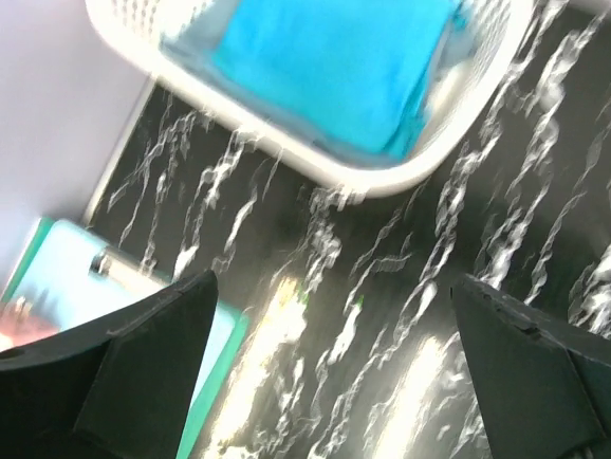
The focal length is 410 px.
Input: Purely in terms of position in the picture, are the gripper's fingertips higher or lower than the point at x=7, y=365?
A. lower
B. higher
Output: B
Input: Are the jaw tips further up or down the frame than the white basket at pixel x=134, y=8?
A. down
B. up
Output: A
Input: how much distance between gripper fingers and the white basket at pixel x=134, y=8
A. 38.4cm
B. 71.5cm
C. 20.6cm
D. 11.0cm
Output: A
